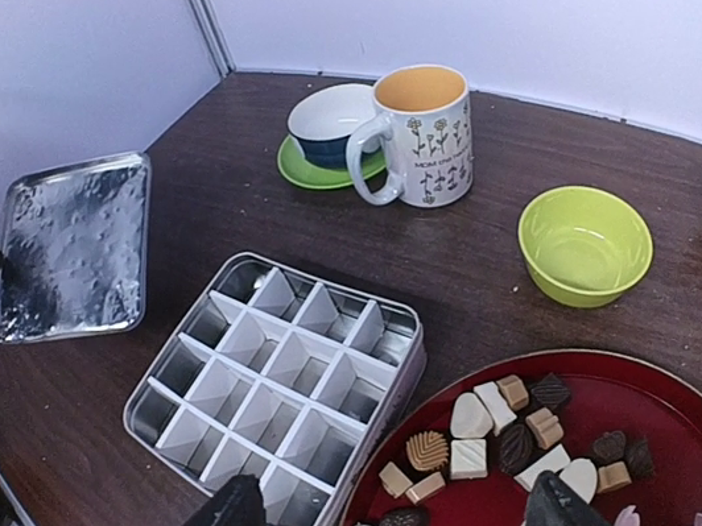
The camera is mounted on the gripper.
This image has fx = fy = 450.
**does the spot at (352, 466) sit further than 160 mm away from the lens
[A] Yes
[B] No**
[A] Yes

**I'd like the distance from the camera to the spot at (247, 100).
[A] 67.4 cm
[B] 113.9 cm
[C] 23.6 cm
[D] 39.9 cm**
[A] 67.4 cm

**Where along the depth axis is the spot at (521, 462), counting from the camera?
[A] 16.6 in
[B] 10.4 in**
[B] 10.4 in

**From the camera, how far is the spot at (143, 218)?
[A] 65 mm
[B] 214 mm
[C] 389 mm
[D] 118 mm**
[C] 389 mm

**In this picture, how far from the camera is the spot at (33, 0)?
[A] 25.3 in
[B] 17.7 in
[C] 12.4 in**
[B] 17.7 in

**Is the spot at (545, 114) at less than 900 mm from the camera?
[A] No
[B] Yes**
[B] Yes

